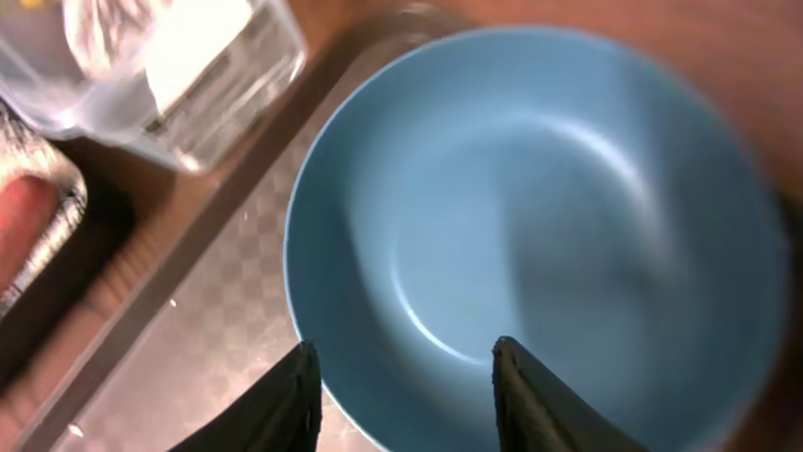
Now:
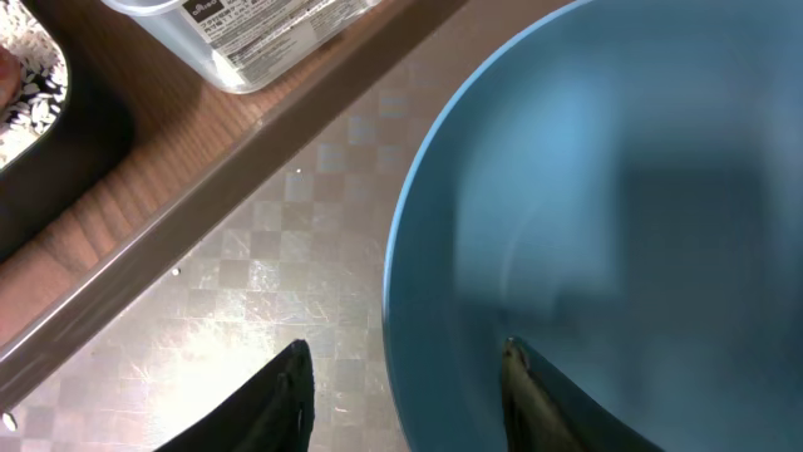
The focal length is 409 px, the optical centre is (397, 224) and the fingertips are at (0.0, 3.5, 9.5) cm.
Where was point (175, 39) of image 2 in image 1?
[147, 152]
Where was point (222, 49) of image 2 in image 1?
[177, 150]
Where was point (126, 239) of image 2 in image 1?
[137, 284]
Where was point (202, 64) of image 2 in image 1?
[170, 162]
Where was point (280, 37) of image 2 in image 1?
[215, 132]
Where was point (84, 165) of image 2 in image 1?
[103, 242]
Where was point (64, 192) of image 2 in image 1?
[92, 264]
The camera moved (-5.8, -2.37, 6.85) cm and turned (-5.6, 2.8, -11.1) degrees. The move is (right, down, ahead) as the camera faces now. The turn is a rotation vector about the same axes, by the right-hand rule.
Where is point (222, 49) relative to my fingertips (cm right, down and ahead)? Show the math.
Same point in image 1: (177, 150)
Lens distortion: small
Without the rotation = (177, 150) rotated by (5.6, -2.8, 11.1) degrees = (167, 60)
Shift in x = 167 - 222 = -55 px
Pixels from centre = 167 - 397 = -230 px
Depth = (focal length · move right - pixels from centre · move ahead) / shift = (409 · (-5.8) - (-230) · 6.85) / (-55) = (-2372.2 - (-1575.5)) / (-55) = -796.7 / (-55) = 14.5 cm
Right of the camera = (x - centre x) · depth / focal length = (222 - 397) · 14.5 / 409 = -6.2 cm
Down from the camera = (y - centre y) · depth / focal length = (49 - 224) · 14.5 / 409 = -6.2 cm
Offset = (right, down, depth) - fingertips = (-6.2, -6.2, 14.5) - (0.0, 3.5, 9.5) = (-6.2, -9.7, 5.0) cm
Between the fingers? no
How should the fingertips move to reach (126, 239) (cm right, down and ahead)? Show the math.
Same point in image 1: (137, 284)
Lens distortion: small
Without the rotation = (137, 284) rotated by (5.6, -2.8, 11.1) degrees = (106, 191)
Shift in y = 191 - 239 = -48 px
Pixels from centre = 191 - 224 = -33 px
Depth = (focal length · move down - pixels from centre · move ahead) / shift = (409 · (-2.37) - (-33) · 6.85) / (-48) = (-969.33 - (-226.05)) / (-48) = -743.28 / (-48) = 15.5 cm
Right of the camera = (x - centre x) · depth / focal length = (126 - 397) · 15.5 / 409 = -10.3 cm
Down from the camera = (y - centre y) · depth / focal length = (239 - 224) · 15.5 / 409 = 0.6 cm
Offset = (right, down, depth) - fingertips = (-10.3, 0.6, 15.5) - (0.0, 3.5, 9.5) = (-10.3, -2.9, 6.0) cm
Between the fingers? no
